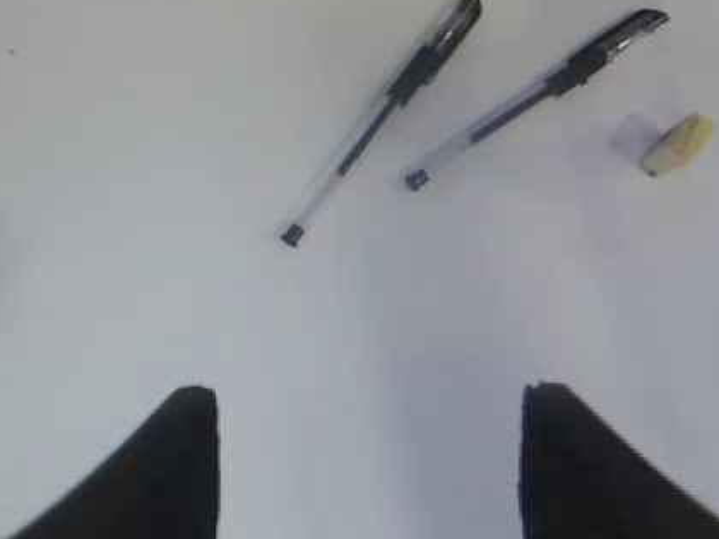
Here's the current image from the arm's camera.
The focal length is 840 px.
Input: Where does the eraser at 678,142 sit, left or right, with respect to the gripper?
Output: right
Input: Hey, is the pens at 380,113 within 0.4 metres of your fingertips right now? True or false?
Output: true
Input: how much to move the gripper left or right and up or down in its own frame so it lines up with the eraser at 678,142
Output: 0.136 metres right; 0.027 metres down
